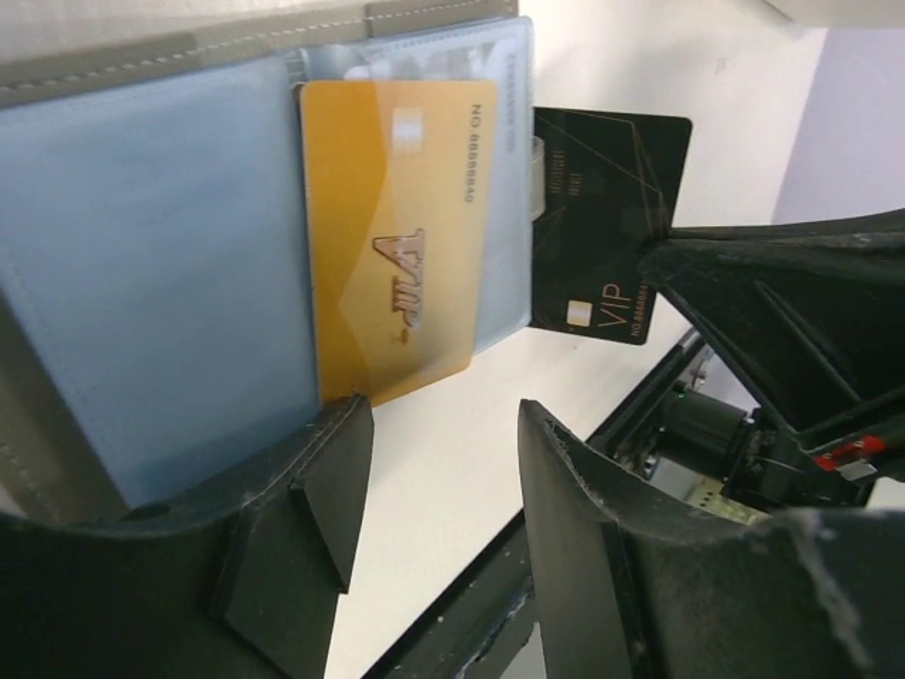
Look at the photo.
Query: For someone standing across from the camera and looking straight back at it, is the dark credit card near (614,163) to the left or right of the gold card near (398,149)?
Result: left
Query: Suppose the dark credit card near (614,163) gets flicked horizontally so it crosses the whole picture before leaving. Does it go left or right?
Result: left
